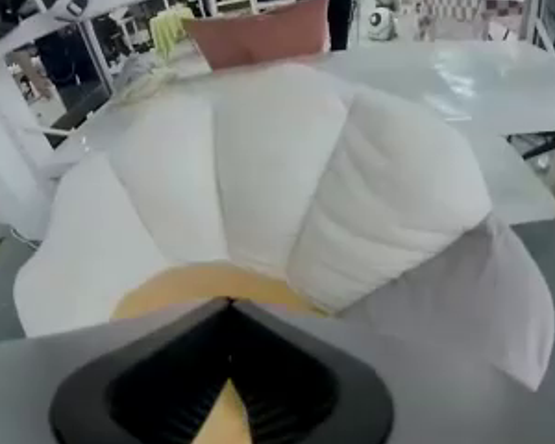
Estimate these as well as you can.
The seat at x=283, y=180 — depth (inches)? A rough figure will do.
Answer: 18
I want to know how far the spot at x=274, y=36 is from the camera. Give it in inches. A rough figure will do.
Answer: 36
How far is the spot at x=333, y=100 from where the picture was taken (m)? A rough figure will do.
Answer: 0.40
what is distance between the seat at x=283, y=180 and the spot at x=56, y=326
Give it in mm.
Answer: 511
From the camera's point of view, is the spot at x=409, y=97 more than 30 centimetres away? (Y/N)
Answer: Y
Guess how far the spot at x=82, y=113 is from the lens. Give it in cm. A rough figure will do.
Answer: 99
